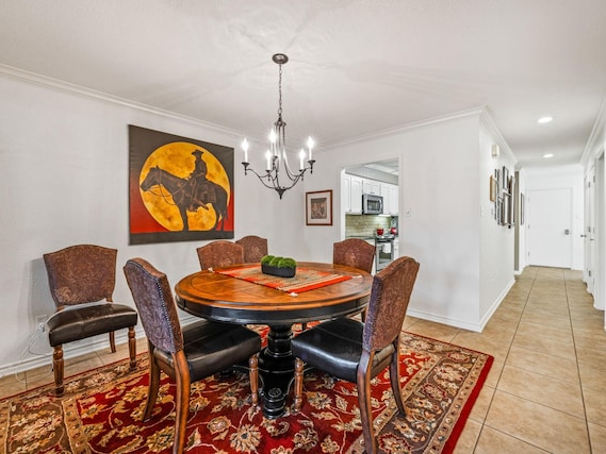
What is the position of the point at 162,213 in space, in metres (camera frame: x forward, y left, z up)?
(3.19, 1.54, 0.15)

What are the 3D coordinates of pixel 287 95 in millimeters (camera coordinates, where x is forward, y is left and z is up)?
(2783, 151, 1276)

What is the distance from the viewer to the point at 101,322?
2.22m

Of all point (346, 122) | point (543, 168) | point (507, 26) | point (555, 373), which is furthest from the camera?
point (543, 168)

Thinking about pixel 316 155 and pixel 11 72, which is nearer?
pixel 11 72

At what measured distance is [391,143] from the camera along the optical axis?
3.82 m

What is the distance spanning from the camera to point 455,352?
2.60 meters

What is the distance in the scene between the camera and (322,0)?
5.18ft

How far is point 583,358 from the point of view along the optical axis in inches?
96.8

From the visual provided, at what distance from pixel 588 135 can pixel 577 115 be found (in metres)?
1.20

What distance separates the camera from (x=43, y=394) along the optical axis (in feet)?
6.72

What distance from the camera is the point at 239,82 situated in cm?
253

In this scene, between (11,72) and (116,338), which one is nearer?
(11,72)

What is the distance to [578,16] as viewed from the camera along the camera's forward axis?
1668 mm

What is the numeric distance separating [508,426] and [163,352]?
201cm

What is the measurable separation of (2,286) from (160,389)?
1.56 metres

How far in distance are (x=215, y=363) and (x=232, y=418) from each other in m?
0.47

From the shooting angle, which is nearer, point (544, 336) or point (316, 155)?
point (544, 336)

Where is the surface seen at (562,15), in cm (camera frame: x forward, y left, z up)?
(166, -153, 125)

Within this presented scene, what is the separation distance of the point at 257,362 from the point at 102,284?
1743 millimetres

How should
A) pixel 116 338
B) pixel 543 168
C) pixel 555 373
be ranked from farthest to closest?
pixel 543 168 > pixel 116 338 > pixel 555 373

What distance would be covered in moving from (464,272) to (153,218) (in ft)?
11.4

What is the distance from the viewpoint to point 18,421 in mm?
1776
